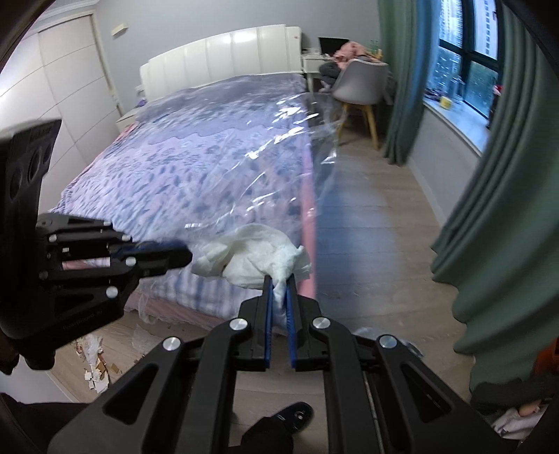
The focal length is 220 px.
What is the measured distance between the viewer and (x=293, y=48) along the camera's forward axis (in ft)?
4.76

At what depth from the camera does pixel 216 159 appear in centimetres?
81.0

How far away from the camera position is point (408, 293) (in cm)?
85.0

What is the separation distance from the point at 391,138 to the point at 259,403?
1.81 metres

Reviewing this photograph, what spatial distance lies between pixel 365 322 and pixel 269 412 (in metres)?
0.55

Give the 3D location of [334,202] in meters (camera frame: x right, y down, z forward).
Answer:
(0.343, -0.173, 1.241)

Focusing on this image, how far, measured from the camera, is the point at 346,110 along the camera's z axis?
4.708ft

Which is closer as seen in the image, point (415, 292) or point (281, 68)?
point (415, 292)

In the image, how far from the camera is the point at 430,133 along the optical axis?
103.3cm

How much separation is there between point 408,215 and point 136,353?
5.621ft

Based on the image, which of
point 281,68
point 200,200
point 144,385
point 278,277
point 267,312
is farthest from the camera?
point 281,68

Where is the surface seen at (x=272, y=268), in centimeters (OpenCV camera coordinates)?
(-0.3, 2.1, 11.9)

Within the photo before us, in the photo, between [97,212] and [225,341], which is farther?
[97,212]

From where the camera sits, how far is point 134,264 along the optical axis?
11.7cm

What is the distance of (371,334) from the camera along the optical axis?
769 millimetres

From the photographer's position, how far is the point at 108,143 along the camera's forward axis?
1881 mm

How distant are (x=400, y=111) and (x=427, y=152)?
0.35 meters

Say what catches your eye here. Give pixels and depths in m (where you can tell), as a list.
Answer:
- tissue [255, 255]
- bed [196, 168]: 0.792 m
